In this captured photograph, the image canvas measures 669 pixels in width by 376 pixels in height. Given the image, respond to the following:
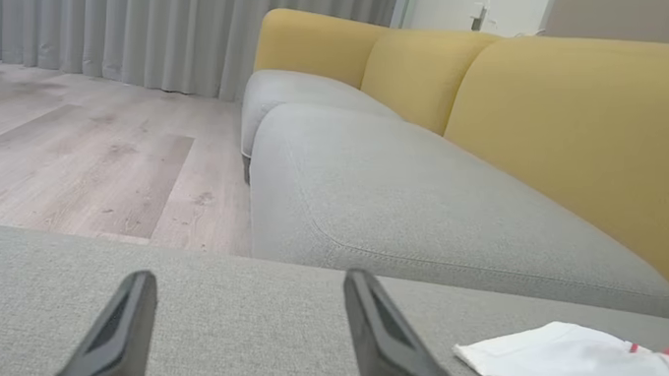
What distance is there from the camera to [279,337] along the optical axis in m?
0.296

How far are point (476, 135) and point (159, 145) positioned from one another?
4.159 feet

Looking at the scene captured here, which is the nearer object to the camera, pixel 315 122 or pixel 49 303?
pixel 49 303

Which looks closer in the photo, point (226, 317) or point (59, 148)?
point (226, 317)

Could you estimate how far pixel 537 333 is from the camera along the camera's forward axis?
35.3 centimetres

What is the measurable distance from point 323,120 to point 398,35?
1368 millimetres

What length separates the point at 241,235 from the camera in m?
1.345

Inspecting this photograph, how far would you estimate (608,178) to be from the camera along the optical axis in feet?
3.248

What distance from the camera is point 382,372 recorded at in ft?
0.267

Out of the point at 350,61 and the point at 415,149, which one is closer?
the point at 415,149

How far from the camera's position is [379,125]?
4.420 feet

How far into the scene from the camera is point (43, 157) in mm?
1563

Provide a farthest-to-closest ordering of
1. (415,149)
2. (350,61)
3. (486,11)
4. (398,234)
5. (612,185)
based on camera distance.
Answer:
(350,61)
(486,11)
(415,149)
(612,185)
(398,234)

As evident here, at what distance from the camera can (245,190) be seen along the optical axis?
1.722 m

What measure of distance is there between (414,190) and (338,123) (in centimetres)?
51.1

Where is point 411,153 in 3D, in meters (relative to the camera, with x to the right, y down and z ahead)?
(0.158, -0.070, 1.078)

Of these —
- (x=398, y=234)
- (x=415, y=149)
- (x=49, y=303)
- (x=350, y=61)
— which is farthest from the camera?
(x=350, y=61)

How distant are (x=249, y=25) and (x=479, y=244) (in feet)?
10.507

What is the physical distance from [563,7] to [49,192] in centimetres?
175.9

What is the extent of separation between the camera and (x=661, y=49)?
1047 millimetres

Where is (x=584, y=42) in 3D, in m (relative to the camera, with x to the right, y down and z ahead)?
(0.580, -0.336, 1.286)

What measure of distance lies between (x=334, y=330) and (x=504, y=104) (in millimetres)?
1225

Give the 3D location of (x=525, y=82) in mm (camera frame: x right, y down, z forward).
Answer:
(472, -260, 1347)
